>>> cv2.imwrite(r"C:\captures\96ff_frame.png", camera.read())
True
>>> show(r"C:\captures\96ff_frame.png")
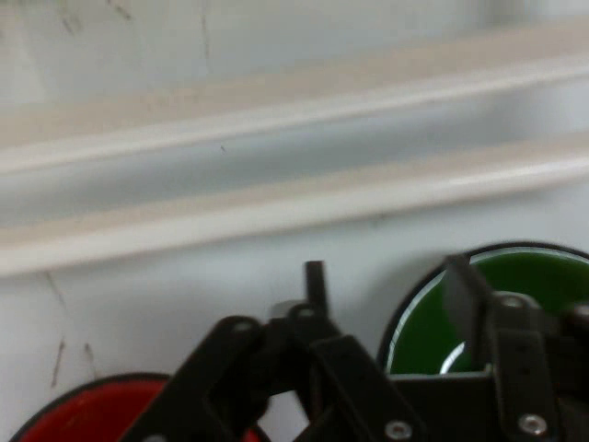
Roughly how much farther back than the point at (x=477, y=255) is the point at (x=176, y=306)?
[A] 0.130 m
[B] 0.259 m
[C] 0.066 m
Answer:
[C]
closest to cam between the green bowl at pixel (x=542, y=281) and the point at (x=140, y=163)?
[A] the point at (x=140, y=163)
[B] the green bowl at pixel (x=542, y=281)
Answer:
[B]
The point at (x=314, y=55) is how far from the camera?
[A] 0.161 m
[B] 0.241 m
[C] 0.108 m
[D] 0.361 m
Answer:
[D]
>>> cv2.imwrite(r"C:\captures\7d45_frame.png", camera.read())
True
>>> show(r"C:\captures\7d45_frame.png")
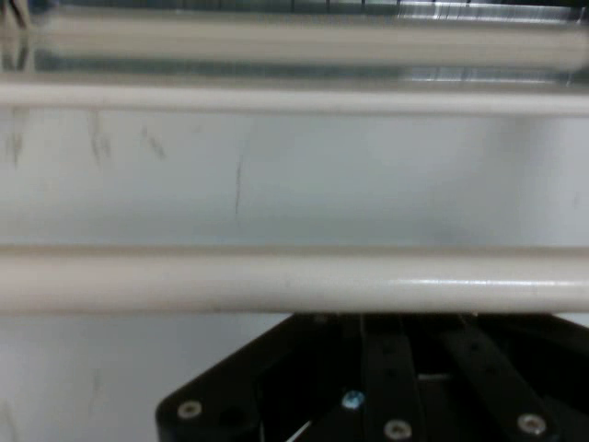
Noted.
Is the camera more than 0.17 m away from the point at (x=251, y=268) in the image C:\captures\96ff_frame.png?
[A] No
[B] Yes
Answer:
[B]
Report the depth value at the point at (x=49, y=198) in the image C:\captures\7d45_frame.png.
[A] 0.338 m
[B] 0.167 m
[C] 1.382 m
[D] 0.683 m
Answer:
[A]
